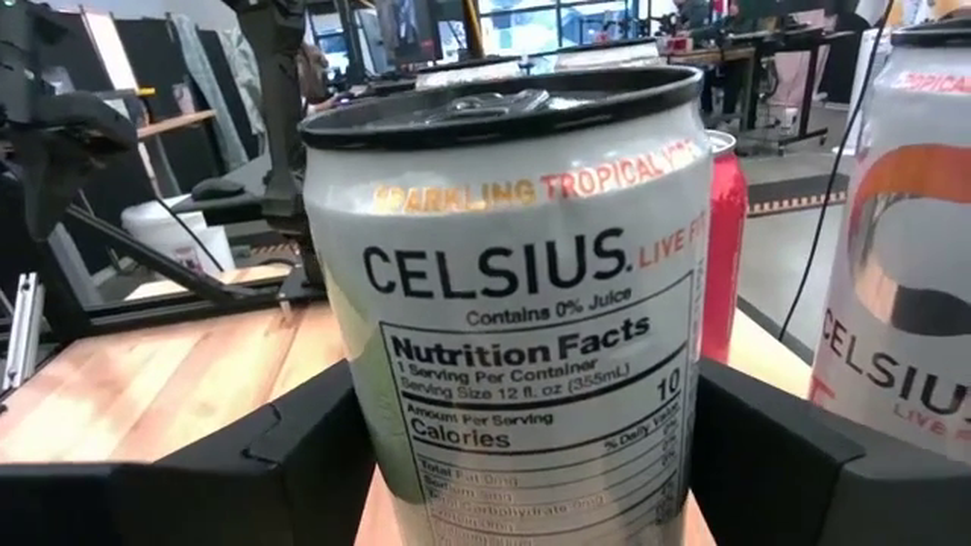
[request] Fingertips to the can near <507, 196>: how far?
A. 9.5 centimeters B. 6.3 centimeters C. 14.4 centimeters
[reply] B. 6.3 centimeters
